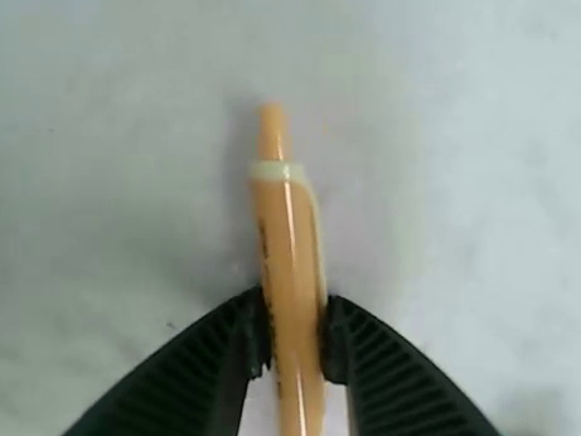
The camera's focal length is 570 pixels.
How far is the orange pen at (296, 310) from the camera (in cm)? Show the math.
Physical size ≈ 1.3 cm
Edge pixels: (270, 313), (324, 307)
Apparent size = √((324 − 270)² + (313 − 307)²) = 54 px
Distance from the camera = focal length × physical size / apparent size = 570 × 1.3 / 54 = 13.7 cm
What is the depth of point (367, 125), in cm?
13.9
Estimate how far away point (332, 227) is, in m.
0.15
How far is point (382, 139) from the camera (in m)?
0.14
